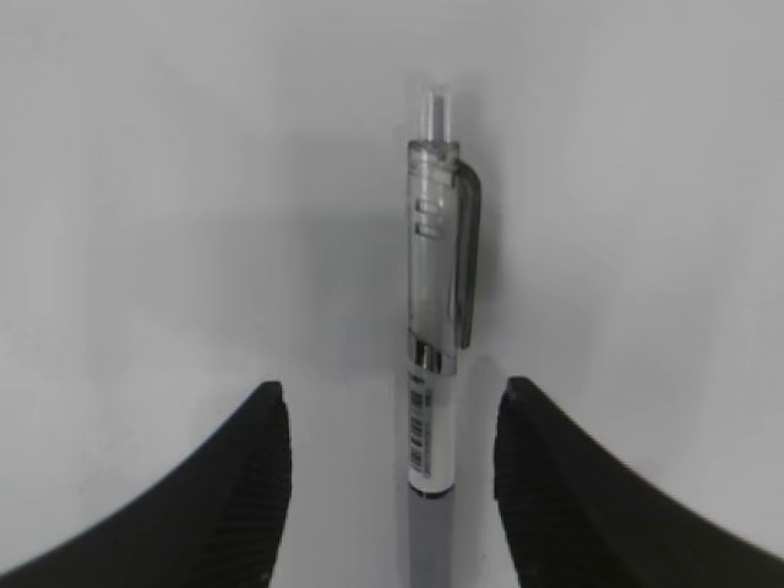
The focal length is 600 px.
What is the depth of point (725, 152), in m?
0.134
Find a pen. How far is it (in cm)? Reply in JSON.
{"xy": [445, 189], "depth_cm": 13.0}
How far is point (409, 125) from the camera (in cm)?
13.3
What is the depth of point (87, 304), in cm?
14.8
